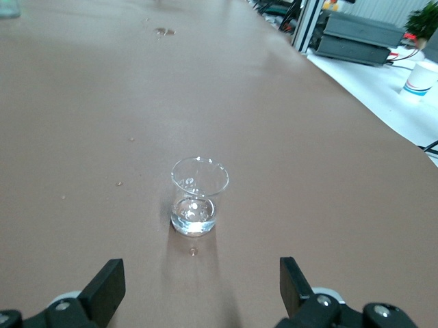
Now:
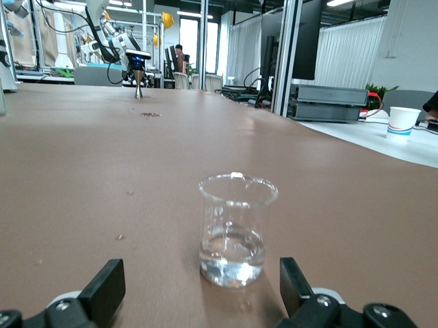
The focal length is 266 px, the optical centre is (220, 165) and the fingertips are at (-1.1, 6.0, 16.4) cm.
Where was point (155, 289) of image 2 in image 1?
[137, 230]
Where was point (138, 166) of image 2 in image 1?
[142, 107]
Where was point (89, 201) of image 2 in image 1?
[98, 144]
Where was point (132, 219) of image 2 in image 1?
[130, 167]
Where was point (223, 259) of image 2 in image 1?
[186, 218]
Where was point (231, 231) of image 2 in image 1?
[196, 196]
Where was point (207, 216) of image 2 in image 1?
[179, 185]
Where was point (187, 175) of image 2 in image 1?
[185, 123]
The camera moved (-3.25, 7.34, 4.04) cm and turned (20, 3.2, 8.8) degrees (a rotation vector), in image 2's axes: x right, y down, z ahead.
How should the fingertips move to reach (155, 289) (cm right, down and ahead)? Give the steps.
In image 1: (137, 230)
Lens distortion: small
Corrected for the turn = (137, 230) rotated by (-20, -3.2, -8.8) degrees = (125, 362)
Parallax in y = 362 - 289 = 73 px
Pixels from centre = 362 - 165 = 197 px
Depth = (focal length * move down - pixels from centre * move ahead) / parallax = (266 * 7.34 - 197 * 4.04) / 73 = (1952.44 - 795.88) / 73 = 1156.56 / 73 = 15.8 cm
Right of the camera = (x - centre x) * depth / focal length = (155 - 220) * 15.8 / 266 = -3.9 cm
Down from the camera = (y - centre y) * depth / focal length = (289 - 165) * 15.8 / 266 = 7.4 cm
From the fingertips = (right, down, depth) - fingertips = (-3.9, 7.4, 15.8) - (-1.1, 6.0, 16.4) = (-2.8, 1.4, -0.6) cm
Between the fingers? maybe
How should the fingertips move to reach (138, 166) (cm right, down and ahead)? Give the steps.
In image 1: (142, 107)
Lens distortion: small
Corrected for the turn = (142, 107) rotated by (-20, -3.2, -8.8) degrees = (125, 214)
Parallax in y = 214 - 166 = 48 px
Pixels from centre = 214 - 165 = 49 px
Depth = (focal length * move down - pixels from centre * move ahead) / parallax = (266 * 7.34 - 49 * 4.04) / 48 = (1952.44 - 197.96) / 48 = 1754.48 / 48 = 36.6 cm
Right of the camera = (x - centre x) * depth / focal length = (138 - 220) * 36.6 / 266 = -11.3 cm
Down from the camera = (y - centre y) * depth / focal length = (166 - 165) * 36.6 / 266 = 0.1 cm
From the fingertips = (right, down, depth) - fingertips = (-11.3, 0.1, 36.6) - (-1.1, 6.0, 16.4) = (-10.2, -5.9, 20.2) cm
Between the fingers? no
